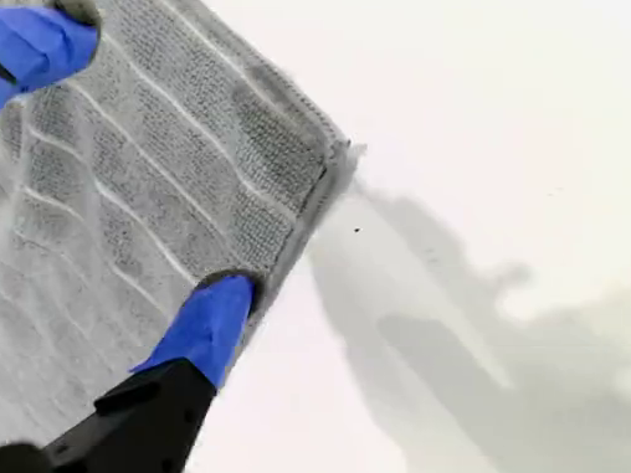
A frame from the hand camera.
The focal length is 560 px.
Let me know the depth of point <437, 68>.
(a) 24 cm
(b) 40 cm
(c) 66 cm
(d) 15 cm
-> (d)
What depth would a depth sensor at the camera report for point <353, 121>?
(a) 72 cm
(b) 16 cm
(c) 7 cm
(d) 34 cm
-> (b)
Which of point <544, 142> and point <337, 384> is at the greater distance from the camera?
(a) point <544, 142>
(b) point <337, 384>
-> (b)
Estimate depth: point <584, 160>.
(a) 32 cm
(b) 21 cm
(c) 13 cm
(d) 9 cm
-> (c)
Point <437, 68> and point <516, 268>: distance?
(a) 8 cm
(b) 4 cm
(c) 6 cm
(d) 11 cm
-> (c)
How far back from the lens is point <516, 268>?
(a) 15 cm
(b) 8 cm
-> (a)
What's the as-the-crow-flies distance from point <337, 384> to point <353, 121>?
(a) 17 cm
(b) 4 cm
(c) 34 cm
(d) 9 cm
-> (d)
